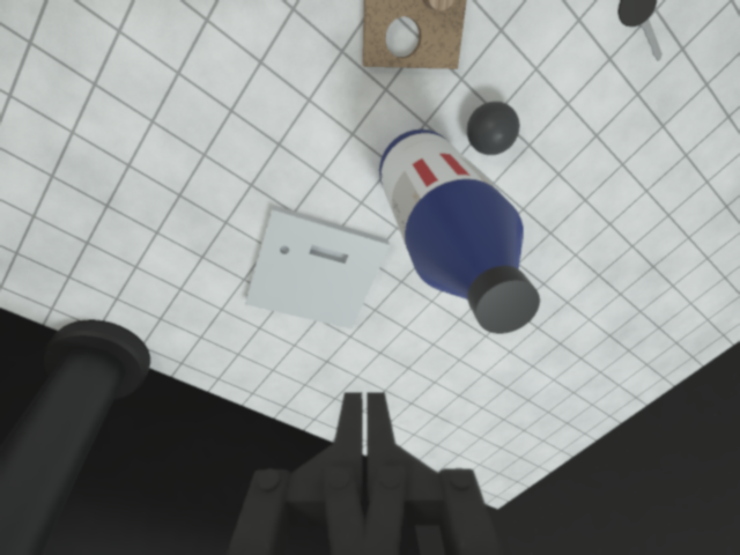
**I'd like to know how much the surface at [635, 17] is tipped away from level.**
approx. 0°

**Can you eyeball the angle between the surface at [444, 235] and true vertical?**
approx. 27°

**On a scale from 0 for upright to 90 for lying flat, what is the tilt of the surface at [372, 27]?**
approx. 90°

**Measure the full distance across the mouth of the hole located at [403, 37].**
approx. 25 mm

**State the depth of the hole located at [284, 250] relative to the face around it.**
approx. 6 mm

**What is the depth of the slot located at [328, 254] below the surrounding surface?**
approx. 10 mm

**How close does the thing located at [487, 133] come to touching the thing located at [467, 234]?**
approx. 11 mm

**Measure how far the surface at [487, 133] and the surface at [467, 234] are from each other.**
approx. 136 mm

